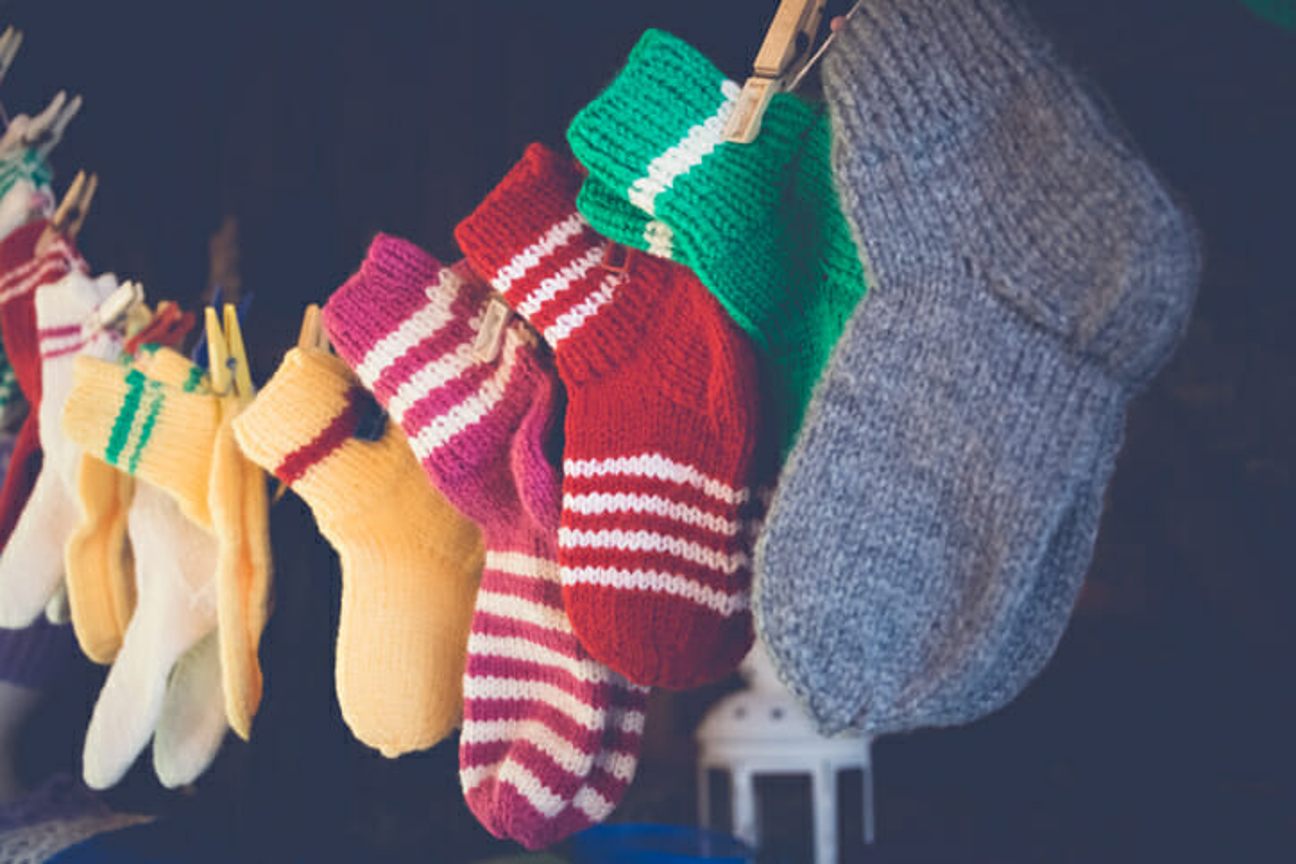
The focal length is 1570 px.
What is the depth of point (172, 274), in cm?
65.4
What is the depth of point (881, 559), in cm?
31.1
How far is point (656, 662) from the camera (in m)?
0.354
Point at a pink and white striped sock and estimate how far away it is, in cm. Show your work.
Location: (512, 494)
Opposite edges: (405, 242), (577, 827)
Size in pixels = √((577 - 405)² + (827 - 242)²) = 610 px
Real size ≈ 15.8 cm
Depth = focal length × real size / size in pixels = 1570 × 15.8 / 610 = 40.7 cm
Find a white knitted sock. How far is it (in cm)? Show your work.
Location: (151, 632)
Opposite edges: (108, 786), (176, 503)
Size in pixels = √((176 - 108)² + (786 - 503)²) = 291 px
Real size ≈ 9.2 cm
Depth = focal length × real size / size in pixels = 1570 × 9.2 / 291 = 49.6 cm
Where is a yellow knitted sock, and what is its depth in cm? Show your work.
Location: (375, 553)
Opposite edges: (296, 349), (443, 736)
Size in pixels = √((443 - 296)² + (736 - 349)²) = 414 px
Real size ≈ 11.6 cm
Depth = focal length × real size / size in pixels = 1570 × 11.6 / 414 = 44.0 cm
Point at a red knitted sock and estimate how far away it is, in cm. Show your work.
Location: (632, 430)
Opposite edges: (546, 151), (707, 677)
Size in pixels = √((707 - 546)² + (677 - 151)²) = 550 px
Real size ≈ 12.7 cm
Depth = focal length × real size / size in pixels = 1570 × 12.7 / 550 = 36.3 cm
